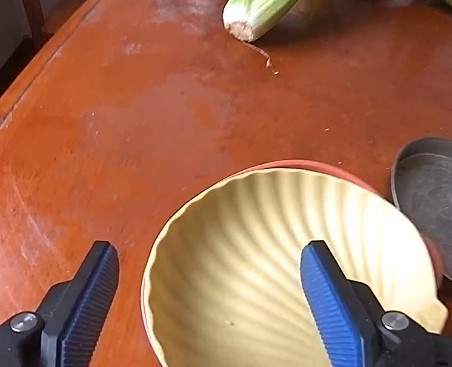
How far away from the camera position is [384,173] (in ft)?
0.884

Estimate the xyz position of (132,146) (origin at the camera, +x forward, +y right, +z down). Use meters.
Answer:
(0.247, -0.064, -0.024)

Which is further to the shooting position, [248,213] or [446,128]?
[446,128]

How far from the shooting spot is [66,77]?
28.0 cm

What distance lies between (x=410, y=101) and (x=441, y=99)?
52 mm

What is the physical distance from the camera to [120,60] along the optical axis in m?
0.302

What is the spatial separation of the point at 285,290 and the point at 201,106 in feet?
0.509

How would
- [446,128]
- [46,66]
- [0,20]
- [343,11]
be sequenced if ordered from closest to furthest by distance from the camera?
[46,66], [446,128], [343,11], [0,20]

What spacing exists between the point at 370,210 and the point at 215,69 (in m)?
0.181

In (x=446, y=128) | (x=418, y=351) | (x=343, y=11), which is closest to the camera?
(x=418, y=351)

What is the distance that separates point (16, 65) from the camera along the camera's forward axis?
118.1 cm

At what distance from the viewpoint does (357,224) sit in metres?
0.207

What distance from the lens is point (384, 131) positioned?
298 millimetres

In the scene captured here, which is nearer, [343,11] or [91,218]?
[91,218]

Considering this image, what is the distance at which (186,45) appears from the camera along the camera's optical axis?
12.91 inches

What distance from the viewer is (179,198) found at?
0.752ft

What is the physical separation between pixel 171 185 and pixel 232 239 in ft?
0.196

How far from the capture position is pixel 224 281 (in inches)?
7.36

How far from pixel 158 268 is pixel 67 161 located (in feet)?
0.367

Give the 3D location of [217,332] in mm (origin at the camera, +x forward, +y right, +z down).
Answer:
(167, -3, 71)

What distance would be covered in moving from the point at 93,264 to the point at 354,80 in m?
0.309

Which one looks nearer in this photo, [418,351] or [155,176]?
[418,351]

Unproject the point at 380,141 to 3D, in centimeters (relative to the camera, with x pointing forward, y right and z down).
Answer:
(28.9, 12.9, -3.3)
